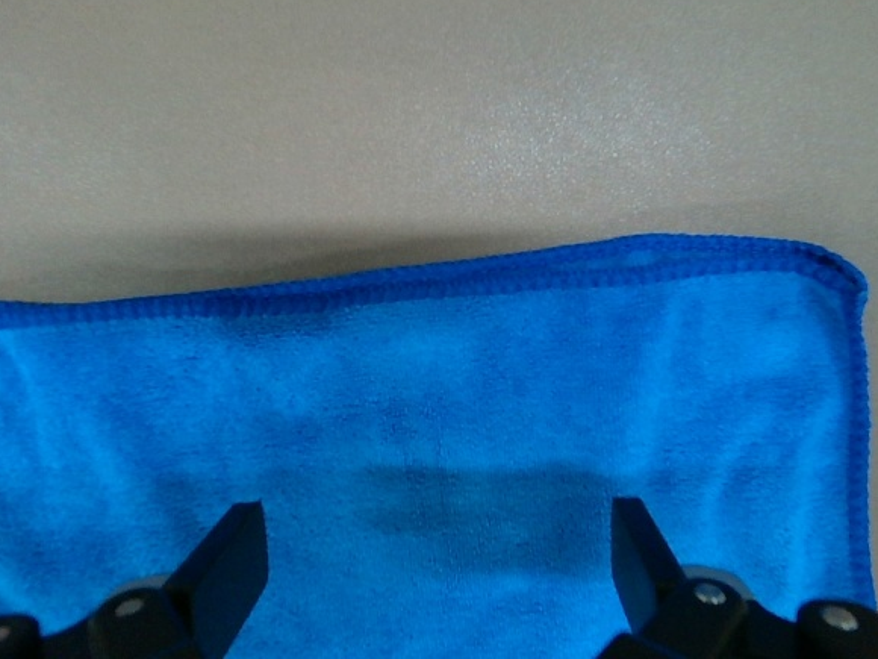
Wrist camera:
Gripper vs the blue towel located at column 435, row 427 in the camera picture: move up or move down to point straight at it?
up
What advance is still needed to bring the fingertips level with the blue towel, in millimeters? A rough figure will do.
roughly 9 millimetres
